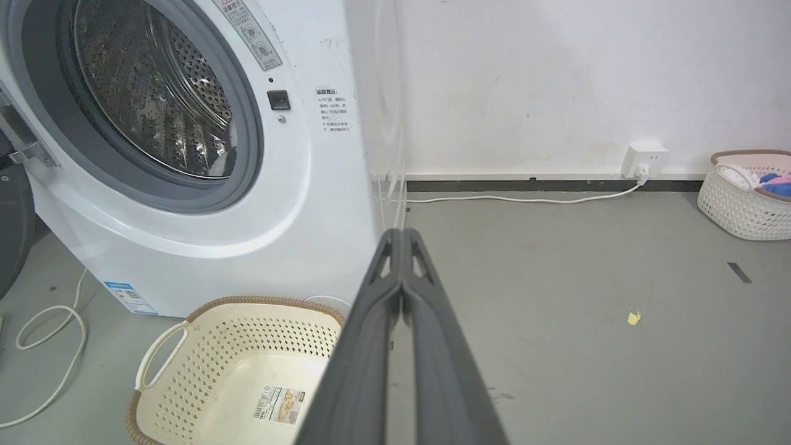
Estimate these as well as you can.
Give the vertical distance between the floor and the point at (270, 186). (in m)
It's 0.359 m up.

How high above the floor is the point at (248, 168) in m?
Its height is 0.390 m.

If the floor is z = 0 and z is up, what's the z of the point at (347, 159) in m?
Its height is 0.412 m.

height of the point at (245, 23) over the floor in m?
Its height is 0.554 m.

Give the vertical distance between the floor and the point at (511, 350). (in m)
It's 0.000 m up.

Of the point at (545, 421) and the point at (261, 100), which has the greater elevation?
The point at (261, 100) is higher.

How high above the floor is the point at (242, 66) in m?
Its height is 0.514 m.

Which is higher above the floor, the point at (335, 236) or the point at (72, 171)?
It's the point at (72, 171).

